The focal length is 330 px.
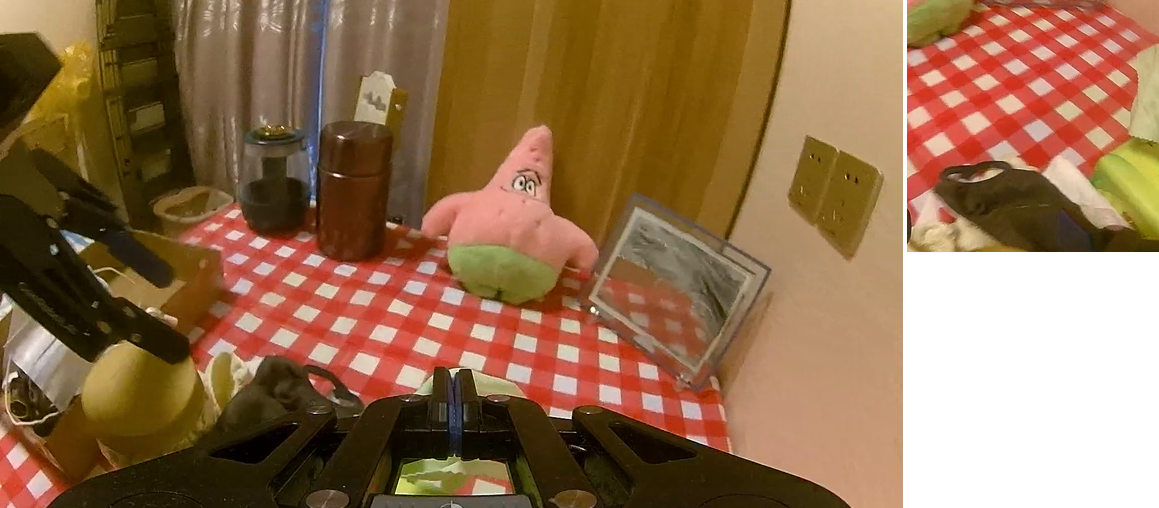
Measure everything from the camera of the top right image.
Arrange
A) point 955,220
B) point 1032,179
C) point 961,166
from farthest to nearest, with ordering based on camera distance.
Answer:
1. point 961,166
2. point 1032,179
3. point 955,220

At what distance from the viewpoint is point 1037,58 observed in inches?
19.90

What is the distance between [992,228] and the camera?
9.73 inches

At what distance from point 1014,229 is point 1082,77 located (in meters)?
0.296

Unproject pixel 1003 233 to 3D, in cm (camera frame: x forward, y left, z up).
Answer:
(24.2, 2.1, -8.1)

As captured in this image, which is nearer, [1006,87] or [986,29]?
[1006,87]

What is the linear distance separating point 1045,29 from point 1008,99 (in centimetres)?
17.6

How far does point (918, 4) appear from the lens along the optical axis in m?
0.438

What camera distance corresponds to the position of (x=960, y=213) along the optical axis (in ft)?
0.855

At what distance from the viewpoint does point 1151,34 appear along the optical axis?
575mm

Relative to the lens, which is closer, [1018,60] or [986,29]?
[1018,60]

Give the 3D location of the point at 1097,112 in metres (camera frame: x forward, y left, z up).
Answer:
(0.445, -0.088, 0.018)

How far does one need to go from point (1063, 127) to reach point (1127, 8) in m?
0.332

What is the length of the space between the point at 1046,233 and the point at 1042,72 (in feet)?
0.947

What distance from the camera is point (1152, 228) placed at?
0.869ft

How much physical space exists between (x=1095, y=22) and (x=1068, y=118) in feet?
0.791

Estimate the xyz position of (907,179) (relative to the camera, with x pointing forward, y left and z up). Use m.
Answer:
(0.360, 0.143, -0.062)

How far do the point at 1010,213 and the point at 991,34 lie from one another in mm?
355

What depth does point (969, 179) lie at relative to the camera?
34.1 cm

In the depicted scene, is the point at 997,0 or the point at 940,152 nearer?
the point at 940,152

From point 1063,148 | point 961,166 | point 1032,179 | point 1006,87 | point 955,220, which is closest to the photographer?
point 955,220

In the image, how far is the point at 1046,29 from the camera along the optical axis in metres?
0.553

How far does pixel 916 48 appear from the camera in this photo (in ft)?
1.634
